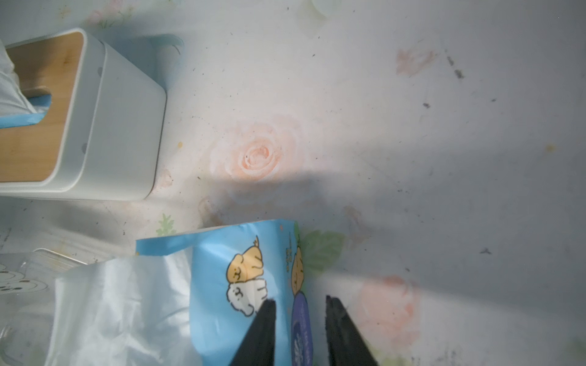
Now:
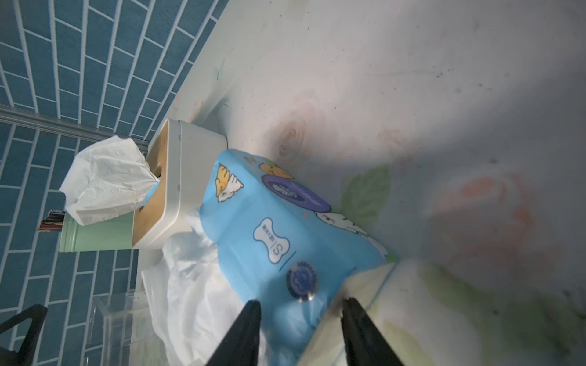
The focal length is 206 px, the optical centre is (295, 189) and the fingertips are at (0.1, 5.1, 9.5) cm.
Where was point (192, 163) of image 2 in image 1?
[114, 117]
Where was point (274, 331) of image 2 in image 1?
out of view
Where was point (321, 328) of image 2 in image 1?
out of view
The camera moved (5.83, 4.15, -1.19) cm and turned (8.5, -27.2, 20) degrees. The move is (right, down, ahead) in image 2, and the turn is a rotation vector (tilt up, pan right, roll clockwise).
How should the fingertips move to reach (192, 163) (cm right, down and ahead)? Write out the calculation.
Same point in image 1: (114, 117)
Lens distortion: small
Without the rotation = (114, 117) rotated by (-8.5, 27.2, -20) degrees = (239, 197)
Shift in x = 239 - 192 = 47 px
Pixels from centre = 239 - 295 = -56 px
Depth = (focal length * move right - pixels from centre * move ahead) / shift = (206 * 5.83 - (-56) * (-1.19)) / 47 = (1200.98 - 66.64) / 47 = 1134.34 / 47 = 24.1 cm
Right of the camera ~ -12.1 cm
Down from the camera ~ -2.8 cm
Offset = (right, down, depth) - fingertips = (-12.1, -2.8, 24.1) - (0.1, 5.1, 9.5) = (-12.2, -7.9, 14.6) cm
If I closed now, would that point be between the fingertips? no
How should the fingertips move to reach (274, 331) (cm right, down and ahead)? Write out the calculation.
Same point in image 1: out of view, so can't triangulate
Depth ~ 8.1 cm
Right of the camera ~ -0.8 cm
Down from the camera ~ 5.2 cm
Offset = (right, down, depth) - fingertips = (-0.8, 5.2, 8.1) - (0.1, 5.1, 9.5) = (-0.9, 0.1, -1.4) cm
If I closed now, would that point be between the fingertips? yes
